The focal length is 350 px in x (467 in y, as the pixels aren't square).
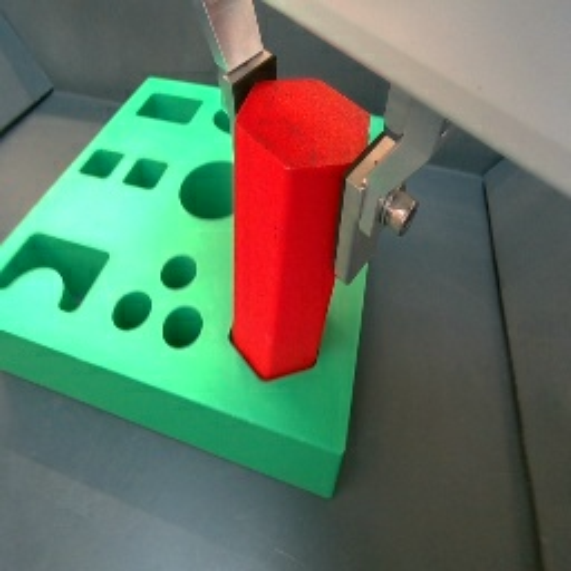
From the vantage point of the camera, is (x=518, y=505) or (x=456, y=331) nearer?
(x=518, y=505)

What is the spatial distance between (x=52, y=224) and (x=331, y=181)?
0.679ft

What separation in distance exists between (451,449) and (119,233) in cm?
23.3

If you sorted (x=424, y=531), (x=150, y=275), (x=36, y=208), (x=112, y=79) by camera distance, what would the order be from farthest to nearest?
(x=112, y=79) → (x=36, y=208) → (x=150, y=275) → (x=424, y=531)

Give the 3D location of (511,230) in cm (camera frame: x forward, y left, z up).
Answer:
(27.7, -18.7, 3.3)

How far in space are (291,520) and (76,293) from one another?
0.195m

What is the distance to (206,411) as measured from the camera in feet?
0.564

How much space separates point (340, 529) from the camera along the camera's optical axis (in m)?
0.185

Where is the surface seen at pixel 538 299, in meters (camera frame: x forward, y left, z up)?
(0.233, -0.175, -0.007)

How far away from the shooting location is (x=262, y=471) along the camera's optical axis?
197 millimetres

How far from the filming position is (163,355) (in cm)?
18.2

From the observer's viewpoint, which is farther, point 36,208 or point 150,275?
point 36,208

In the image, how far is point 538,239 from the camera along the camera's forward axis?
0.829 ft

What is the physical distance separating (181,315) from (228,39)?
11.6cm

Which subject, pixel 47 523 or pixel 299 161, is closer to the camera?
pixel 299 161

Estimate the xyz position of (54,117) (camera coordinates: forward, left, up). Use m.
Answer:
(0.403, 0.262, 0.148)

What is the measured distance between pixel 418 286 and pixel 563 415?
0.108m

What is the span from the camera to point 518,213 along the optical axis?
0.917 ft

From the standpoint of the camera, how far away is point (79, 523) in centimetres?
18.7

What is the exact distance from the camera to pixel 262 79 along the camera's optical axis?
142 millimetres

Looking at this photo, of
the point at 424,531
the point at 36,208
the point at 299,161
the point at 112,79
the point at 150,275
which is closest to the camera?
the point at 299,161

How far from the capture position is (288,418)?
0.540 ft

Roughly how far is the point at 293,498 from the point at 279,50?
303 millimetres
